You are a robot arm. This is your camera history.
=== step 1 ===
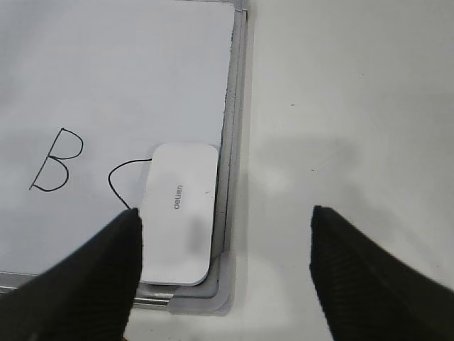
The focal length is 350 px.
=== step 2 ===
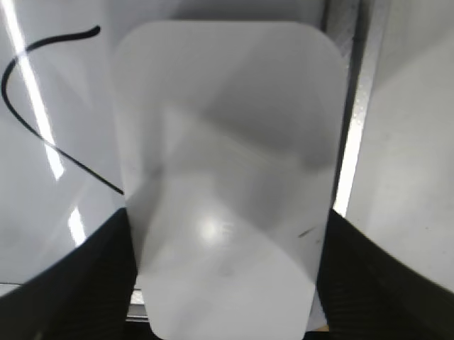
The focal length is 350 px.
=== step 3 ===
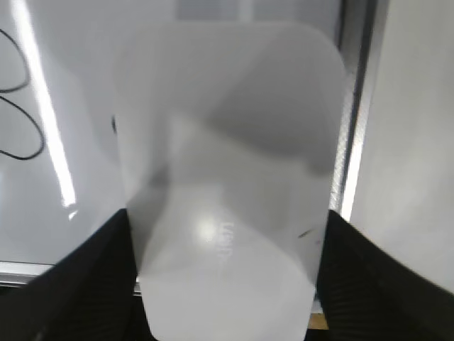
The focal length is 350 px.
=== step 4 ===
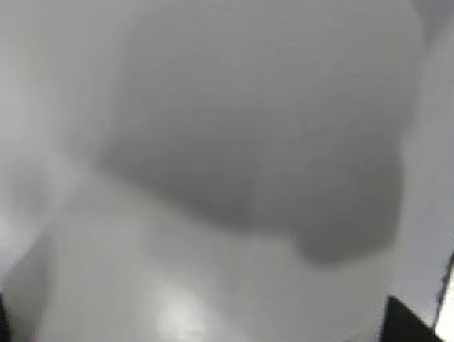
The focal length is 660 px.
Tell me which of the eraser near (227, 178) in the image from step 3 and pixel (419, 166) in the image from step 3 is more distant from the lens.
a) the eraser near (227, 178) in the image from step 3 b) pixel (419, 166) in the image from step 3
b)
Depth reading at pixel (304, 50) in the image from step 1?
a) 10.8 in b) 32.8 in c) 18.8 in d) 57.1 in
c)
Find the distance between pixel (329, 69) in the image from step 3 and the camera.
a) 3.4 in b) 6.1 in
a)
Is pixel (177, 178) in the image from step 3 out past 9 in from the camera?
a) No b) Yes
a)
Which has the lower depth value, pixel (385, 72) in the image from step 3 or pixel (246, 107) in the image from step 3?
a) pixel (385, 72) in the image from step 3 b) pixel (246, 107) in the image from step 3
b)
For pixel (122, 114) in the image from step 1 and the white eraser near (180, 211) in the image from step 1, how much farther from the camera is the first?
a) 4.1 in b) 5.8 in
a)
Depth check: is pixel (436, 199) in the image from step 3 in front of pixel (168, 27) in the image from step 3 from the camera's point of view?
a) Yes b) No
b)
